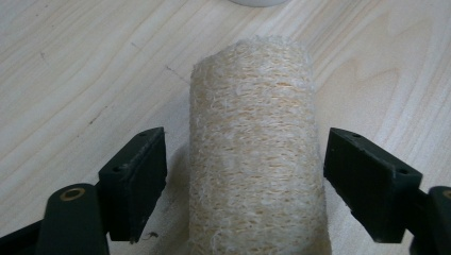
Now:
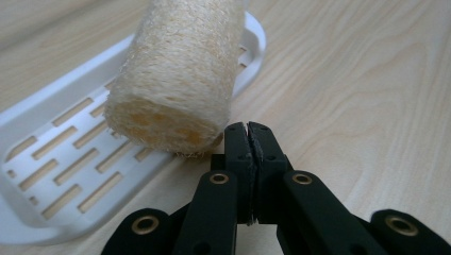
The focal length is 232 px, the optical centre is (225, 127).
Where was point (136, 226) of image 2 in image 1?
on the gripper
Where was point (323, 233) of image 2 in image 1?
on the gripper
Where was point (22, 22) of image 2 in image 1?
out of view
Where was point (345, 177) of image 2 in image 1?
out of view
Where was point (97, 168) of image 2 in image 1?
out of view
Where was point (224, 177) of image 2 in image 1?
on the gripper
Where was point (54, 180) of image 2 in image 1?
out of view
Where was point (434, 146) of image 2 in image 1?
out of view
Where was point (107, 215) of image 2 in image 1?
out of view
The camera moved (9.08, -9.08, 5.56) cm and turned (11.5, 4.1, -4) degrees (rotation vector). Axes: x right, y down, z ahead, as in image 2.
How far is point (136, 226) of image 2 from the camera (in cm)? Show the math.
Same point in image 1: it moves with the camera, so can't triangulate
Depth by eye ≈ 5.5 cm
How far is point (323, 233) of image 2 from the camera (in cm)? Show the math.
Same point in image 1: it moves with the camera, so can't triangulate
Depth by eye ≈ 5.0 cm
